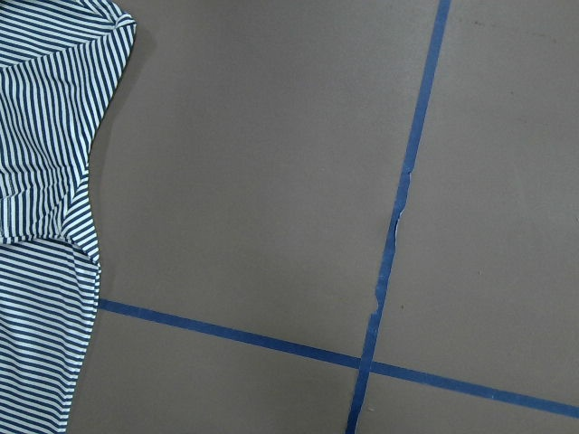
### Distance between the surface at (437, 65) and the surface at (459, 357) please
26.1 cm

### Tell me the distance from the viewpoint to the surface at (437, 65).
37.9 cm

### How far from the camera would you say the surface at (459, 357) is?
36.5 cm

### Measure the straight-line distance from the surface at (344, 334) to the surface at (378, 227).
10.0 cm

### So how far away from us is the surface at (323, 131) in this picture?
38.1 cm

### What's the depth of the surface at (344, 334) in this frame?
37.1 cm

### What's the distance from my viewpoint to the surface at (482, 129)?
37.4 cm

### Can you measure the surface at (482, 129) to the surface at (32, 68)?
42.2 cm

